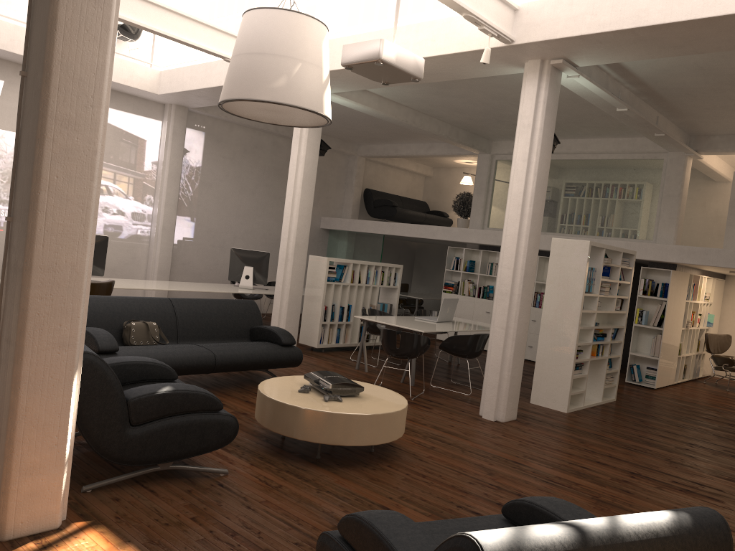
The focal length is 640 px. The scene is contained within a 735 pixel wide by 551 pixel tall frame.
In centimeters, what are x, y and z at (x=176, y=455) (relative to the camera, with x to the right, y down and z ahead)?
(-159, 150, 529)

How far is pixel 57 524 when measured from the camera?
14.2 feet

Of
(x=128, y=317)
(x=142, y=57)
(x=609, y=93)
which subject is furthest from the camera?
(x=142, y=57)

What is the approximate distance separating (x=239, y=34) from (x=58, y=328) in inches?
180

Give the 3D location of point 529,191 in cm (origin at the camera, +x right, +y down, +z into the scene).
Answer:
(221, -114, 871)

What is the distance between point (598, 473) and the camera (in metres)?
7.04

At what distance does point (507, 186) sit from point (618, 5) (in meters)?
9.13

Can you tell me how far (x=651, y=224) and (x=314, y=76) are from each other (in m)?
9.55

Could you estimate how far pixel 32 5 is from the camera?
4136mm

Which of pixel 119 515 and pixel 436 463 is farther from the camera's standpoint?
pixel 436 463

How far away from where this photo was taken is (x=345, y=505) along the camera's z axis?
17.5 ft

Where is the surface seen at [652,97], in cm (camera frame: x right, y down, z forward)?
(488, -305, 1088)

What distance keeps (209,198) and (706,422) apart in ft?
39.8

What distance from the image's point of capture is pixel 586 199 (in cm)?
1493

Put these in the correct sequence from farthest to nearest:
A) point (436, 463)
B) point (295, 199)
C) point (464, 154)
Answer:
point (464, 154)
point (295, 199)
point (436, 463)

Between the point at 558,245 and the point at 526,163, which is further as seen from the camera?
the point at 558,245

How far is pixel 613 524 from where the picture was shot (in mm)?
2671

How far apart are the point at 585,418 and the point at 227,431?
6197 millimetres

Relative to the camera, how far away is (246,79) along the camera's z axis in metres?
7.15

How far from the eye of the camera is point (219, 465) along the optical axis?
19.3ft

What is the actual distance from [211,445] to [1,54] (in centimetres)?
1038

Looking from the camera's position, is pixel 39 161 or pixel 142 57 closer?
pixel 39 161

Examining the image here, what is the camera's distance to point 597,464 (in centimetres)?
738
